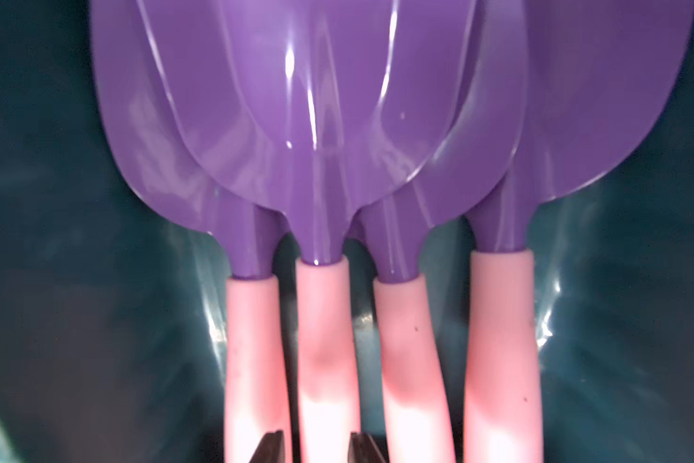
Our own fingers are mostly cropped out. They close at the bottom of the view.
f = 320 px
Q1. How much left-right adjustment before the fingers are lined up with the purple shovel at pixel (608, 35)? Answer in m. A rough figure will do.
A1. 0.07 right

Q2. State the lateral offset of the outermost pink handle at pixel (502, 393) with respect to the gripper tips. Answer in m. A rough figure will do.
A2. 0.06 right

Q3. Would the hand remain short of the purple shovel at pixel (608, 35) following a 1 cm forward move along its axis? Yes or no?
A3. Yes.

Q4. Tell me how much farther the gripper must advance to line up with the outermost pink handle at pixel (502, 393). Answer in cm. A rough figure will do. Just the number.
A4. 1

